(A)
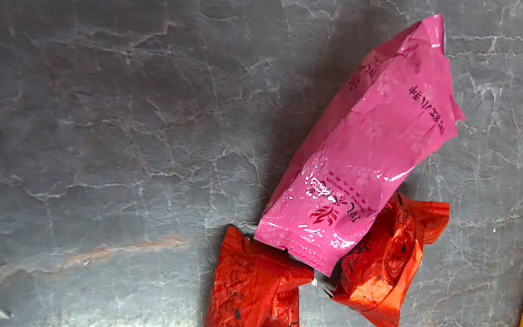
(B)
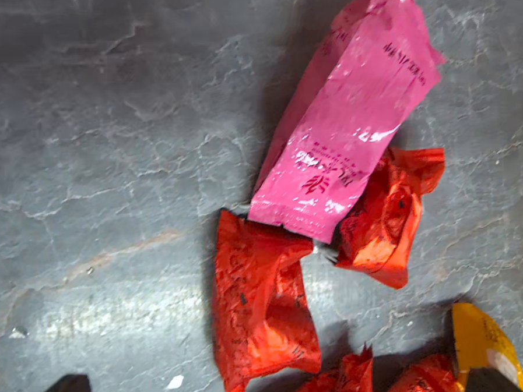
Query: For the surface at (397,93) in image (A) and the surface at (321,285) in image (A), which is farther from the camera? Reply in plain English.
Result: I think the surface at (321,285) in image (A).
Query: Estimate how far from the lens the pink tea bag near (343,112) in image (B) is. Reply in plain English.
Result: About 7 inches.
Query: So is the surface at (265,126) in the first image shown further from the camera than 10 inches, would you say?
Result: no
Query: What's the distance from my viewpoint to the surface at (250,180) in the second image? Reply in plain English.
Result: It's 8 inches away.
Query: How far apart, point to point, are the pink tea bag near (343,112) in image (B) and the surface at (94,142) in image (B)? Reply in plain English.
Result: Best guess: 5 inches.
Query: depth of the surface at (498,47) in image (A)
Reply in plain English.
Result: About 10 inches from the camera.
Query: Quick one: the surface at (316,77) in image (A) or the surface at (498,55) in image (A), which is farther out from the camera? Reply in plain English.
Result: Looks like the surface at (498,55) in image (A).
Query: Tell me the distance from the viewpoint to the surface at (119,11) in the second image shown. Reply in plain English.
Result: 7 inches, roughly.
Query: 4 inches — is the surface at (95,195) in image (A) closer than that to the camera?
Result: no
